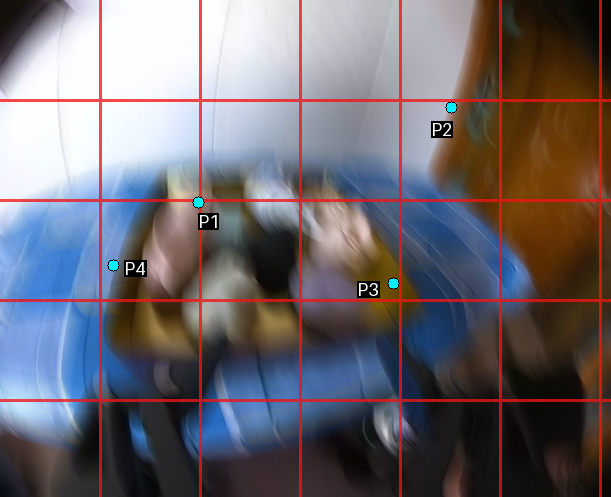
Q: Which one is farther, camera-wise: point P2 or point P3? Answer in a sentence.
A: It's point P2.
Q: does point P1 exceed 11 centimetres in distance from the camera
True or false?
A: True
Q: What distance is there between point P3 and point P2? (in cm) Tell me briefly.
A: 80.3 centimetres or so.
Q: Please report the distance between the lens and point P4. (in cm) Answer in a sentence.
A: I'd estimate 23.5 centimetres.
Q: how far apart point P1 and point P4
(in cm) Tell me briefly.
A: 14.5 centimetres
